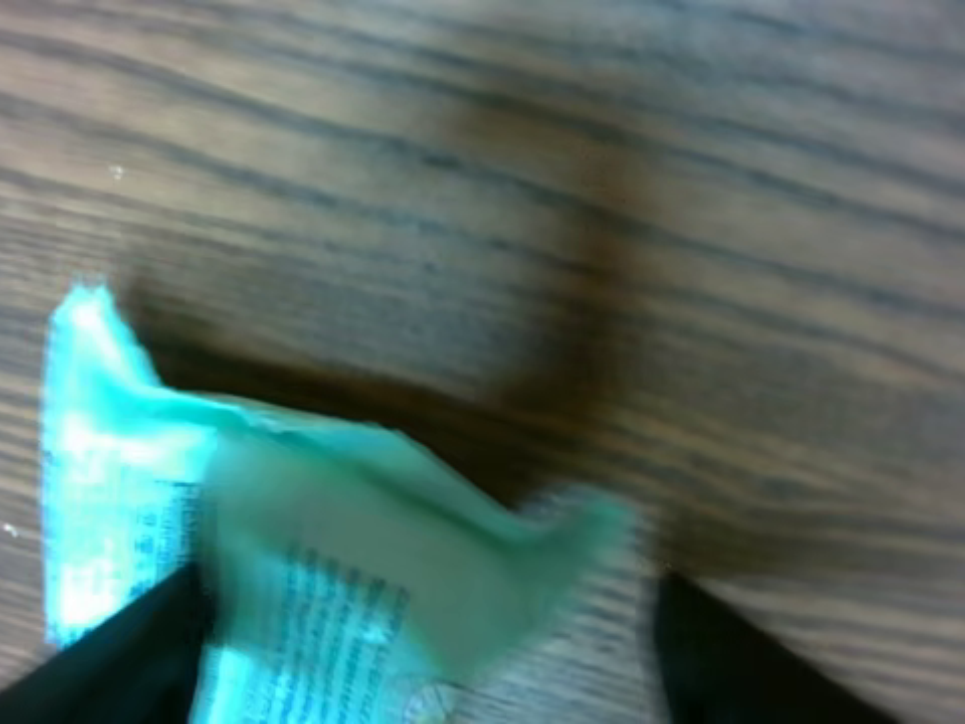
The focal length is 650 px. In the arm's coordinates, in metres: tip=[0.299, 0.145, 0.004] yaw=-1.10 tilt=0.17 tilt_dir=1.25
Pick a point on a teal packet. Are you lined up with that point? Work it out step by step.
Teal packet: at (387, 580)
Going straight down, the gripper lands at: (435, 598)
Error right in the picture ≈ -0.006 m
Error up in the picture ≈ 0.006 m
Picture right, in the arm's axes = (cos(yaw), sin(yaw)) = (cos(-1.10), sin(-1.10)) = (0.454, -0.891)
Picture up, in the arm's axes = (-sin(yaw), cos(yaw)) = (0.891, 0.454)
Move = error right × picture right + error up × picture up = -0.006 × (0.454, -0.891) + 0.006 × (0.891, 0.454) = (0.003, 0.008) m
Goal = tip + move = (0.299, 0.145) + (0.003, 0.008) = (0.302, 0.153) m
Distance to move = √(0.003² + 0.008²) = 0.009 m
Lined up (within 0.02 m)? 0.009 < 0.02, so yes
